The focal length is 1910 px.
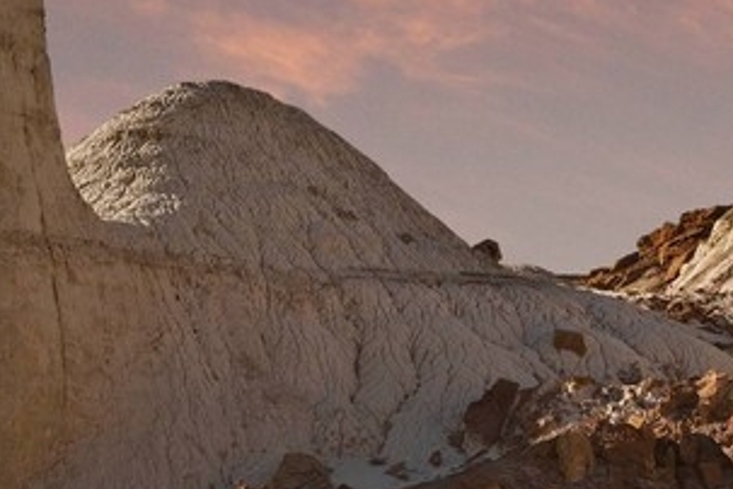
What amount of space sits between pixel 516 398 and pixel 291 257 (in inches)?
167

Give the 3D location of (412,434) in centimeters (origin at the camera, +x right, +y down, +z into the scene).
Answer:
(64, 266, 2679)

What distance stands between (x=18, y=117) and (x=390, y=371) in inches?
261

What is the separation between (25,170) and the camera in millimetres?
25426

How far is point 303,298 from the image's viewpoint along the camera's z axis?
93.1 ft

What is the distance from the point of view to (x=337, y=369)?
1095 inches

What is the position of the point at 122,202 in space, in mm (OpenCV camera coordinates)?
(-3644, -631, 28409)

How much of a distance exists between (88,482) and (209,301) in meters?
3.75

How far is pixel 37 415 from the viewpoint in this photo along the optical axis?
24.6 meters

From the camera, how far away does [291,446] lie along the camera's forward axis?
26320mm

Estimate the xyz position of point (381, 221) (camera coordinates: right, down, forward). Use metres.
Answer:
(0.24, -0.38, 31.41)

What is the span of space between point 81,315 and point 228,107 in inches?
276

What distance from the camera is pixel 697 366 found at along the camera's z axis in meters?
30.0

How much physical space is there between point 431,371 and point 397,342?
2.68 feet

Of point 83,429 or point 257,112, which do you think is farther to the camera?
point 257,112

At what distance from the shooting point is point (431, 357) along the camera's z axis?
28.4 meters

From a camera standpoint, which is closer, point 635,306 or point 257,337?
point 257,337

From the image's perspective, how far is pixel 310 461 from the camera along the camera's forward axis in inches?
999

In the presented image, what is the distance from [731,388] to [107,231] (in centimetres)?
890

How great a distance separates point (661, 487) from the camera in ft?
78.7

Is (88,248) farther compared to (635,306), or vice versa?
(635,306)
